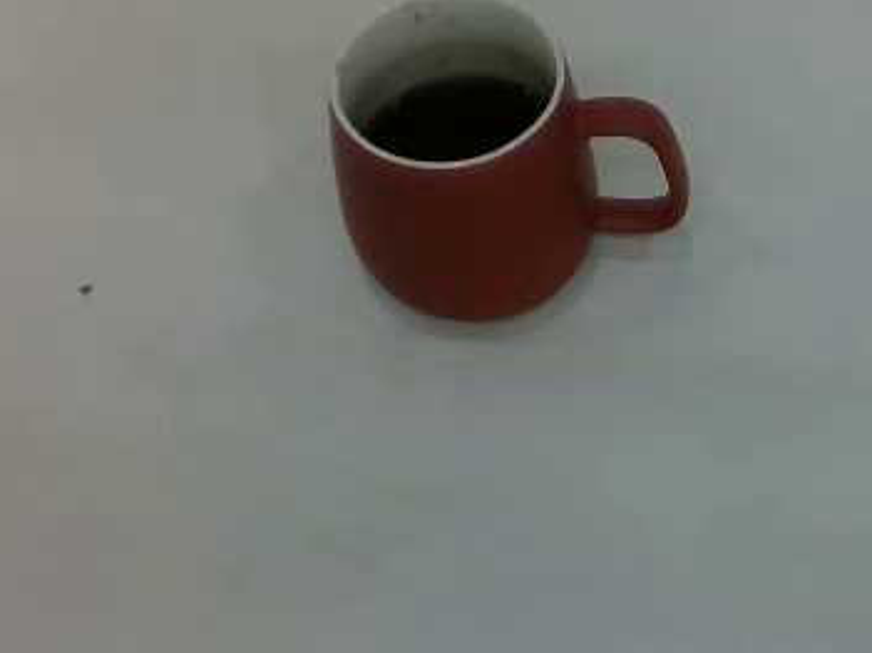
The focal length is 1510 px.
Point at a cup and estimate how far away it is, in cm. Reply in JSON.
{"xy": [470, 227], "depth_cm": 51.6}
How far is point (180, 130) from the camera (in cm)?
61.8
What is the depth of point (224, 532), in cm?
53.2
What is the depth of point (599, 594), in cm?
52.1
